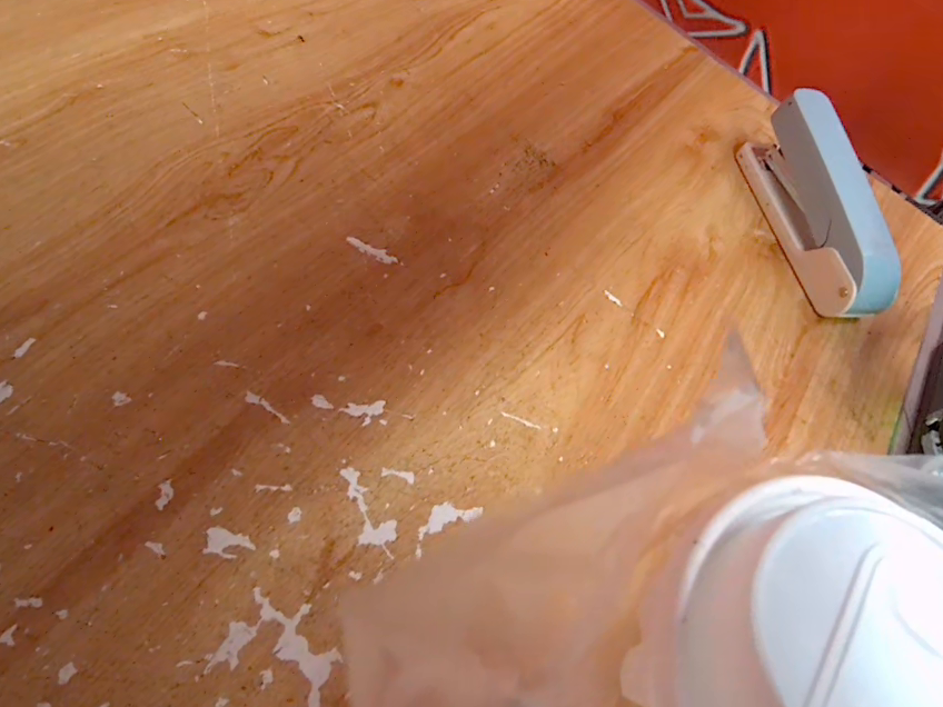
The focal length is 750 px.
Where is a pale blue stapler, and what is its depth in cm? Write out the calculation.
Location: (820, 212)
Endpoints: (775, 111), (876, 313)
Apparent size = sqrt((876 - 775)^2 + (313 - 111)^2) = 226 px
Physical size ≈ 15.1 cm
Depth = focal length * physical size / apparent size = 750 * 15.1 / 226 = 50.1 cm
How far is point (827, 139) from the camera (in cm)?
50.7
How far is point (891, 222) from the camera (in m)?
0.588
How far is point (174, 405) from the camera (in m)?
0.313
